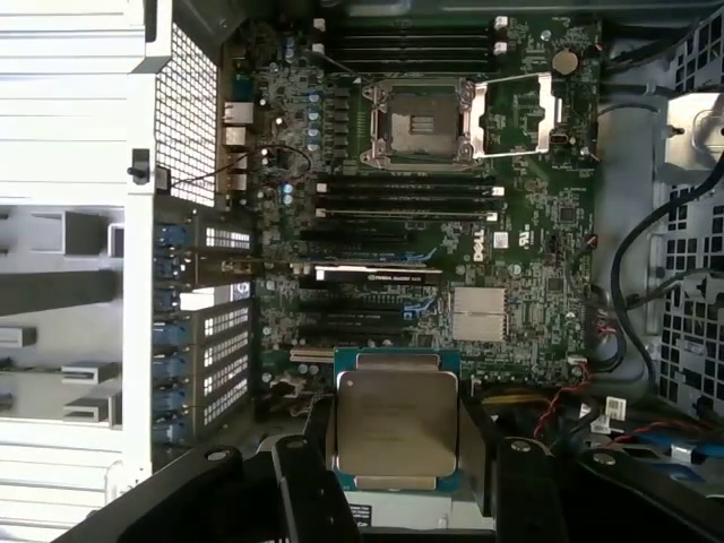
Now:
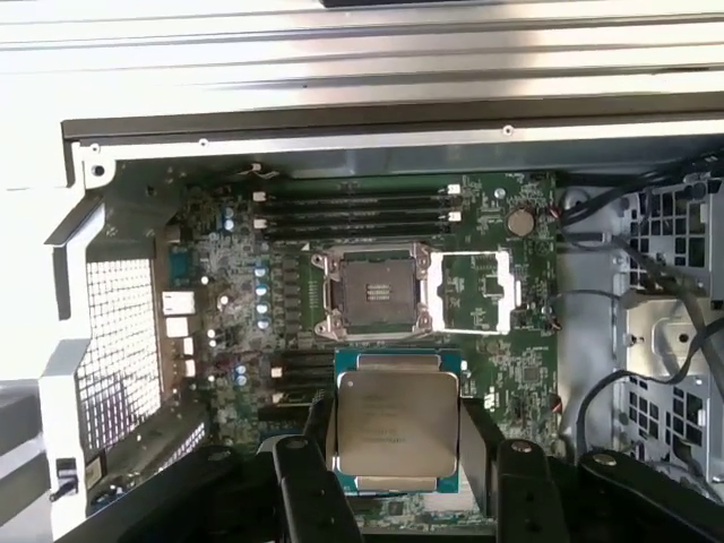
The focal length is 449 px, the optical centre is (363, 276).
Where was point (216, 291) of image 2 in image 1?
[271, 117]
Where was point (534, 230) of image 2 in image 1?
[577, 71]
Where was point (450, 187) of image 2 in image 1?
[498, 18]
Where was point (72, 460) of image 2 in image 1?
[146, 154]
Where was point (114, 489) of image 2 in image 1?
[174, 219]
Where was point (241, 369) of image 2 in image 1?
[288, 188]
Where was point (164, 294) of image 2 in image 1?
[226, 104]
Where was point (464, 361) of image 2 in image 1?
[501, 195]
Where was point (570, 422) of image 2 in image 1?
[604, 272]
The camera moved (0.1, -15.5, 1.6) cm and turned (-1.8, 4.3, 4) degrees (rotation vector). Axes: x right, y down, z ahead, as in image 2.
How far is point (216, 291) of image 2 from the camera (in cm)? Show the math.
Match in image 1: (271, 117)
Lens distortion: small
With the camera's turn undone = (271, 117) rotated by (1.8, -4.3, -4) degrees = (222, 106)
Parallax in y = 106 - 291 = -185 px
Pixels from centre = 106 - 276 = -170 px
Depth = (focal length × move down - pixels from centre × move ahead) / parallax = (449 × (-15.5) - (-170) × 1.6) / (-185) = (-6959.5 - (-272)) / (-185) = -6687.5 / (-185) = 36.1 cm
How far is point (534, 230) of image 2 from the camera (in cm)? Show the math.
Match in image 1: (577, 71)
Lens distortion: small
With the camera's turn undone = (577, 71) rotated by (1.8, -4.3, -4) degrees = (525, 47)
Parallax in y = 47 - 230 = -183 px
Pixels from centre = 47 - 276 = -229 px
Depth = (focal length × move down - pixels from centre × move ahead) / parallax = (449 × (-15.5) - (-229) × 1.6) / (-183) = (-6959.5 - (-366.4)) / (-183) = -6593.1 / (-183) = 36.0 cm
